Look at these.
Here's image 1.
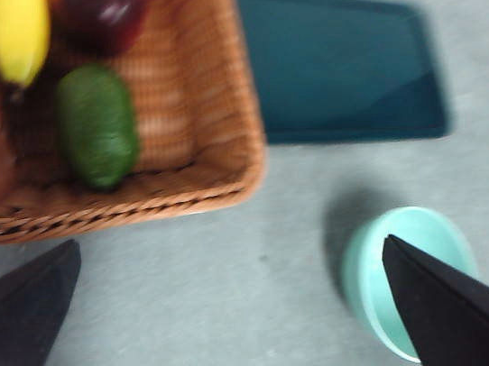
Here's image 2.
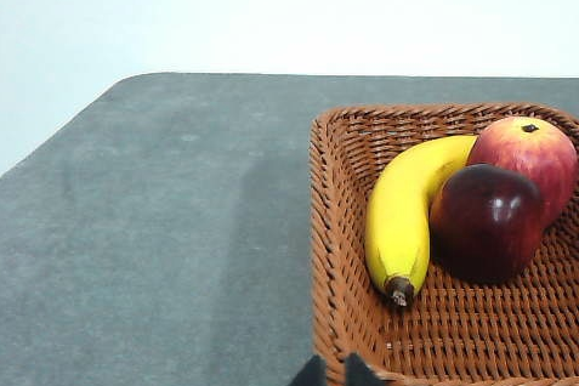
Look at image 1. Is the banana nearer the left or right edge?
left
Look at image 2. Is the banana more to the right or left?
right
